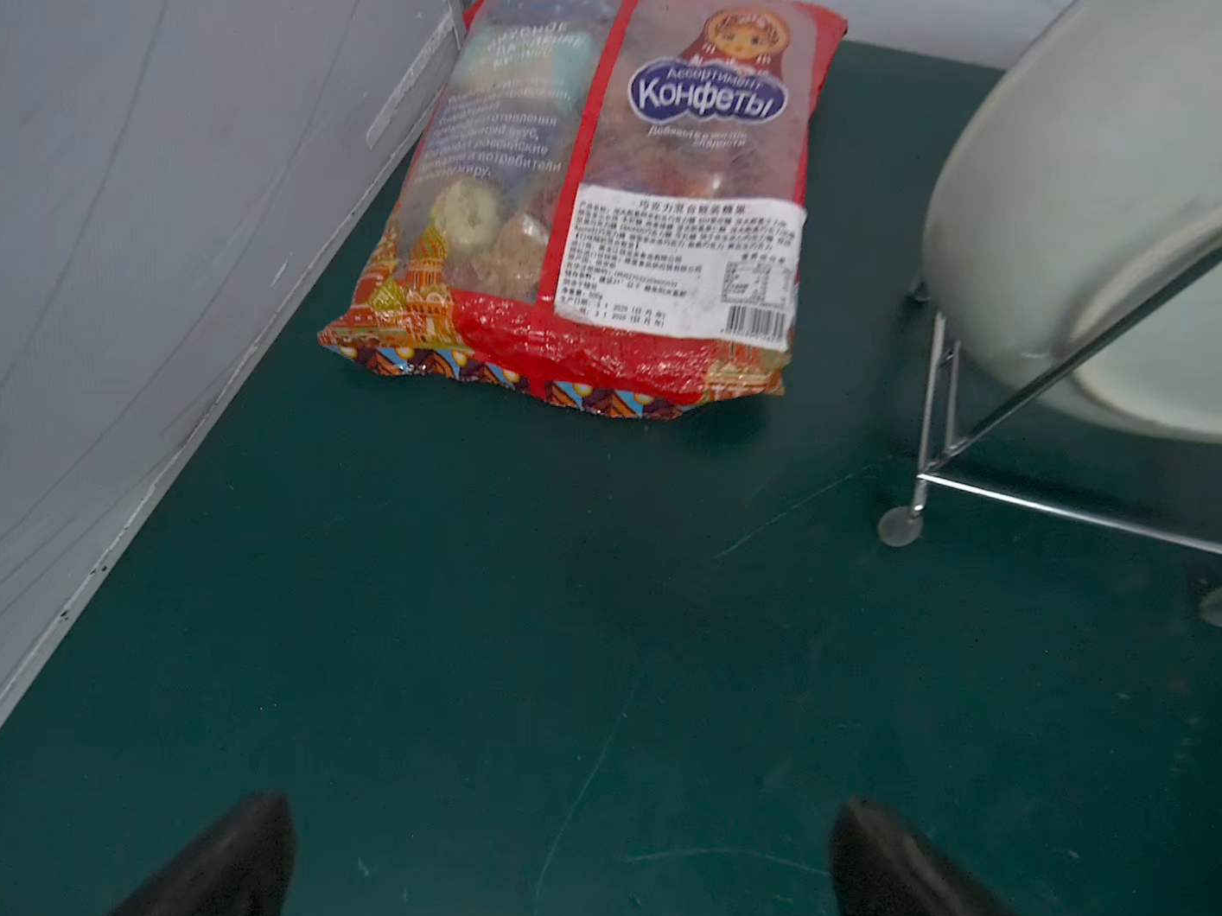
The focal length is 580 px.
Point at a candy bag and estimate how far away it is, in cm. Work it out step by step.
Position in the image: (581, 268)
Edges: (413, 160), (801, 225)
Span in pixels = √((801 − 413)² + (225 − 160)²) = 393 px
Real span ≈ 18.3 cm
Depth = focal length × real span ÷ span in pixels = 580 × 18.3 ÷ 393 = 27.0 cm
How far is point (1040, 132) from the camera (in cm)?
13.1
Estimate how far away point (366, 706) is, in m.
0.23
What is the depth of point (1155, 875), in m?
0.18
